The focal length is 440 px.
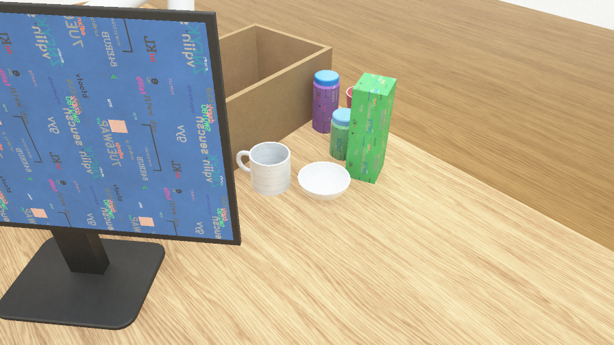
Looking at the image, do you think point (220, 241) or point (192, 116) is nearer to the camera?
point (192, 116)

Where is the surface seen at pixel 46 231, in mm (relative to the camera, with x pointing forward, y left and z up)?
(804, 480, -109)

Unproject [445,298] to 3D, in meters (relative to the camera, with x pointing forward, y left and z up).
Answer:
(0.703, -0.222, -0.204)

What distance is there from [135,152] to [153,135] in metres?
0.04

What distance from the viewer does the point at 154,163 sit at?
546 mm

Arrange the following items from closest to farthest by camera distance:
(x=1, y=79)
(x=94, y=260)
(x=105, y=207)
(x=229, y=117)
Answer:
(x=1, y=79)
(x=105, y=207)
(x=94, y=260)
(x=229, y=117)

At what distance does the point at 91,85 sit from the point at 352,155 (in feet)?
1.77

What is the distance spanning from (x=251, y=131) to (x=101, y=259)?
0.40 metres

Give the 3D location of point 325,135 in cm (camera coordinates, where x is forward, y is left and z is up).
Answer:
(106.9, -4.5, 9.0)

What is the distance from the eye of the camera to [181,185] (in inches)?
22.22

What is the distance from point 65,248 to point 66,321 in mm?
110

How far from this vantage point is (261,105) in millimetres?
938

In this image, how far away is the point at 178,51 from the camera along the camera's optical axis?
449 mm

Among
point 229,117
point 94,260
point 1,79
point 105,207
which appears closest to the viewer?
point 1,79

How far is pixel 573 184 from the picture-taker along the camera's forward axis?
2.40 m

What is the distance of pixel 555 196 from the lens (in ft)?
7.61

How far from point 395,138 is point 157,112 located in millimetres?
687

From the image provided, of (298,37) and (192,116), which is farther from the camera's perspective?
(298,37)

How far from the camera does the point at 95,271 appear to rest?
713 millimetres

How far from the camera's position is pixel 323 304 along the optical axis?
2.267 feet

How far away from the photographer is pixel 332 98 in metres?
1.01

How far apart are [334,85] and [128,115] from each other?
0.58 meters

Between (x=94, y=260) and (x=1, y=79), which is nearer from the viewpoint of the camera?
(x=1, y=79)
